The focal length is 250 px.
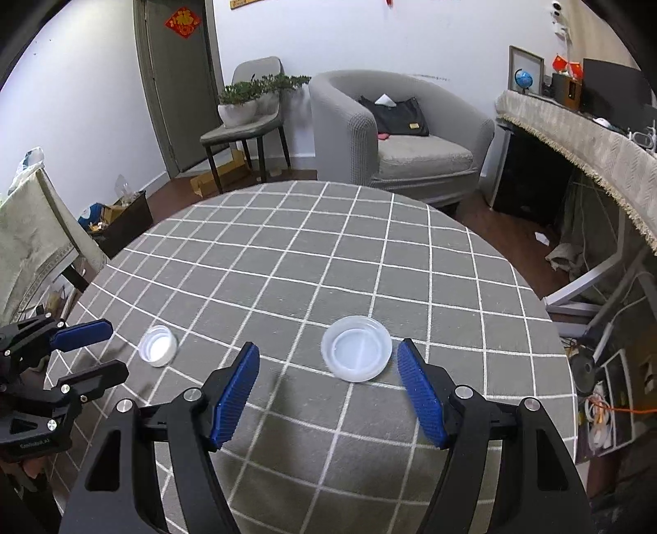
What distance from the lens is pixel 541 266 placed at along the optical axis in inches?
34.03

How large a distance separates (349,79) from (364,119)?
618mm

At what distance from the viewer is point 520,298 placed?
15.8cm

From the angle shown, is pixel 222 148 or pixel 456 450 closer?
pixel 456 450

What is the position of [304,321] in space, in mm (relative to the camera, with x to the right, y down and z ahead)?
(-15, 29, 165)

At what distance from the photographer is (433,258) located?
7.70 inches

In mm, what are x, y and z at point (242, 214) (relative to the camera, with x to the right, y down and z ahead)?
(-95, -70, 265)

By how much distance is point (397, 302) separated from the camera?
0.17 metres

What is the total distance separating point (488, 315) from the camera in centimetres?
15.3

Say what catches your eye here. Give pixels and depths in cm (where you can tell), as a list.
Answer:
- cloth-draped desk (575, 136)
- grey armchair (410, 136): 96.4 cm
- potted plant (242, 102): 101.5 cm
- red door charm (182, 22)
- black handbag (396, 117): 99.3 cm
- globe (522, 79)

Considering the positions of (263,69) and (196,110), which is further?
(196,110)

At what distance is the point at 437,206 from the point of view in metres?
0.97

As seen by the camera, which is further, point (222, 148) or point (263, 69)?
point (222, 148)

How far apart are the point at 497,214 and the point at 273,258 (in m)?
1.40

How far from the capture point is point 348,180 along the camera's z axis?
2.646 ft

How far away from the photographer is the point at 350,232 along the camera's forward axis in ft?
0.75

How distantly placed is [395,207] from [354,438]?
0.721 feet

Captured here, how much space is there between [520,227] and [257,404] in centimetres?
147.9
